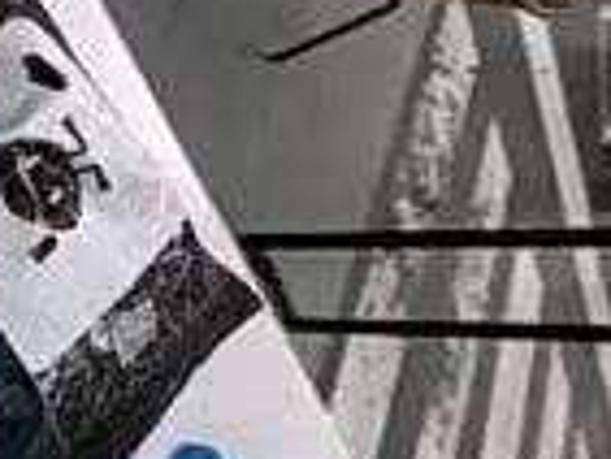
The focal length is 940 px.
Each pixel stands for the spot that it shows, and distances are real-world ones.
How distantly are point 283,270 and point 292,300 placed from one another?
84mm

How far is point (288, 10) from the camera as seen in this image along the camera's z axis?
2.496 meters

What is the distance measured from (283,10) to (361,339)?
1.043m

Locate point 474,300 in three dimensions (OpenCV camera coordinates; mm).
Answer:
(695, 294, 4034)

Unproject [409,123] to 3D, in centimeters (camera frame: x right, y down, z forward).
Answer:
(36.0, -38.2, 336.5)

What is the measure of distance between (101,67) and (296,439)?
361mm

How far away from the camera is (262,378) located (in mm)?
702

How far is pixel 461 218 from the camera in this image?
3.862 m

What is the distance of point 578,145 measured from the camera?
252.89 inches

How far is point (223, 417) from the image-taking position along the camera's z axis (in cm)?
64.8

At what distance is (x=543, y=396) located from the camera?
5.102m

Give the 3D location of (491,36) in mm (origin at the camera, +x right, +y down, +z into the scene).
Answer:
(869, -919, 4476)

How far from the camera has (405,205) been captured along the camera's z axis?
326.9 cm

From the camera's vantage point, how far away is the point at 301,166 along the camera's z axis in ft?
8.373

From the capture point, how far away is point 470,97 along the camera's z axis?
160.47 inches
